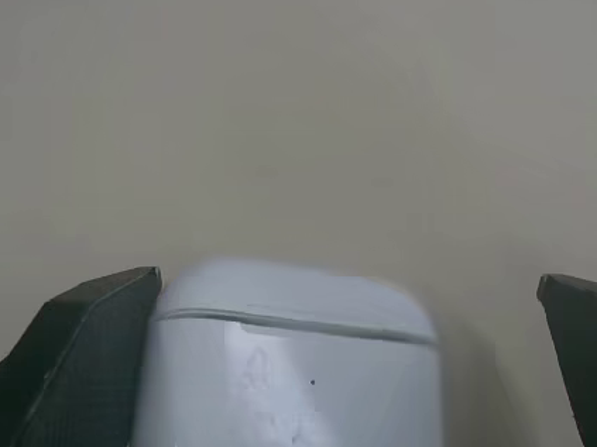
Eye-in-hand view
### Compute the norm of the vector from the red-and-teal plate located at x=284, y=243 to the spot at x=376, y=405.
This image doesn't seem to have a red-and-teal plate in it.

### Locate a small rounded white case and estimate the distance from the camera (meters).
x=294, y=402, 0.078 meters

